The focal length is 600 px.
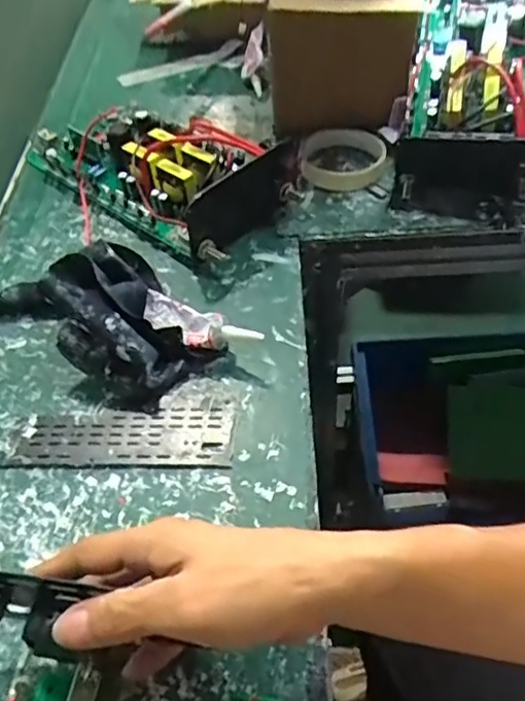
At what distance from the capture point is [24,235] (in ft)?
1.85

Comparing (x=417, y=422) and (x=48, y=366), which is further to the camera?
(x=417, y=422)

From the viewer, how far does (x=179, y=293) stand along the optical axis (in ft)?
1.67

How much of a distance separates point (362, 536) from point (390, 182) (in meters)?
0.39

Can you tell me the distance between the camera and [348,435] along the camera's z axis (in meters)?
1.22

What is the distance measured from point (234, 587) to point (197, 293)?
29.9cm

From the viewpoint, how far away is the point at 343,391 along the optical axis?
1.21 m

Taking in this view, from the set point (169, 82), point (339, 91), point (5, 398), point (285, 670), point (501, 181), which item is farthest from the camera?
point (169, 82)

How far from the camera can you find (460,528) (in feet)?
0.98

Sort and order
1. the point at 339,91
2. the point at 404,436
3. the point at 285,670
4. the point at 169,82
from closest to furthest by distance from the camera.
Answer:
1. the point at 285,670
2. the point at 339,91
3. the point at 169,82
4. the point at 404,436

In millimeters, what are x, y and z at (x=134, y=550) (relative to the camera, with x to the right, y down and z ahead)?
(-59, 92, 276)

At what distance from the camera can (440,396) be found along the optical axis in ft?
3.47

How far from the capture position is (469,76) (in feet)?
1.78

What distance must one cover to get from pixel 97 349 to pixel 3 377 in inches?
2.97

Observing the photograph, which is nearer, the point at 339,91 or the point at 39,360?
the point at 39,360

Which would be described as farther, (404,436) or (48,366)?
(404,436)

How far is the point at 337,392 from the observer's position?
1202 mm

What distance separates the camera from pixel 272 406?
42.9 centimetres

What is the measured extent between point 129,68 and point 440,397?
28.18 inches

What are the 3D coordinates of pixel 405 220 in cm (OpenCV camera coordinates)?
(13.1, -11.9, 54.7)

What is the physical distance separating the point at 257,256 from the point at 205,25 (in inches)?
15.27

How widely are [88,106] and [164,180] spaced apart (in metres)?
0.25

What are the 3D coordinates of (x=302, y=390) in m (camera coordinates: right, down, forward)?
(0.029, 0.029, 0.436)
